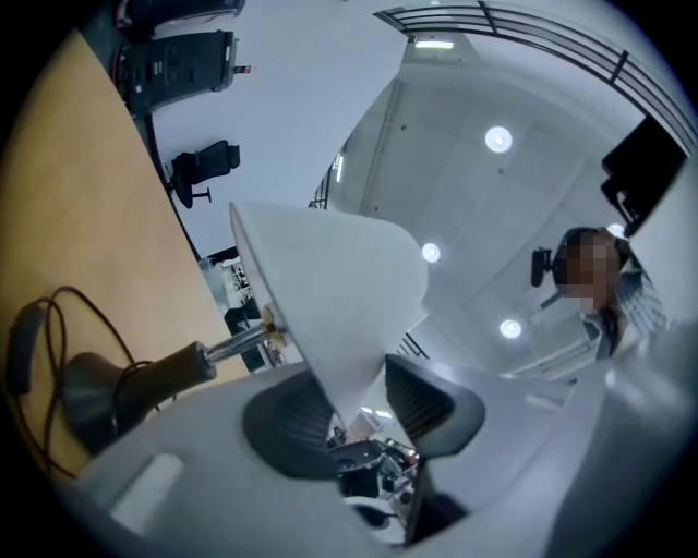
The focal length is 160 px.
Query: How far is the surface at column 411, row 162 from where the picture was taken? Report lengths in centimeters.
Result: 424.7
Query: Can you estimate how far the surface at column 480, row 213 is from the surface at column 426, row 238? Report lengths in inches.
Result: 69.0
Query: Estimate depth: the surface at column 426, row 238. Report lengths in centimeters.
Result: 485.4
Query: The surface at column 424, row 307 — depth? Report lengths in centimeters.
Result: 436.6
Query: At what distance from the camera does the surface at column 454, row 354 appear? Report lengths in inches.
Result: 148.2
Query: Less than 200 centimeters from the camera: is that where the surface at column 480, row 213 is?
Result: nope
